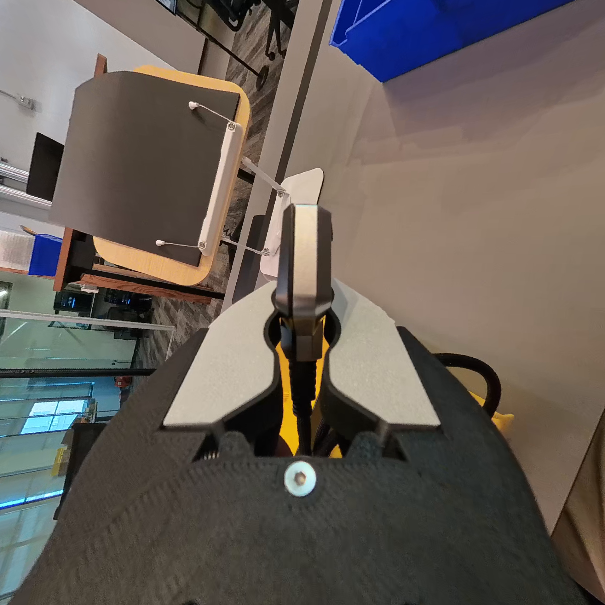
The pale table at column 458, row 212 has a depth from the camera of 0.28 meters.
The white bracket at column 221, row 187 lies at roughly 0.40 meters from the camera.
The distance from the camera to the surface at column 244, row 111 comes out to 0.41 meters.
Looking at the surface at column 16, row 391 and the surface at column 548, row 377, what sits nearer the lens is the surface at column 548, row 377.
